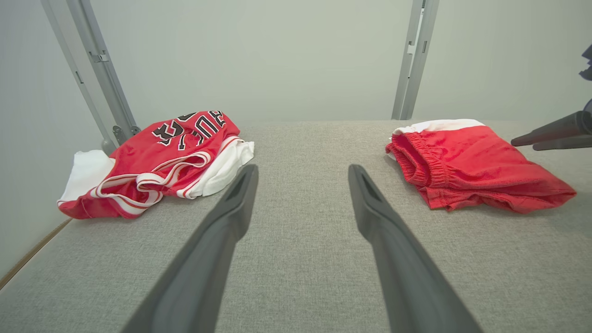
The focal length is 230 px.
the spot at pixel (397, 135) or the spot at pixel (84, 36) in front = spot at pixel (397, 135)
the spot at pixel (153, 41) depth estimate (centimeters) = 69.7
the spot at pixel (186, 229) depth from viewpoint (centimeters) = 25.0
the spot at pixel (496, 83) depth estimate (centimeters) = 74.6
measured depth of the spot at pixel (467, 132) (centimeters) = 31.5
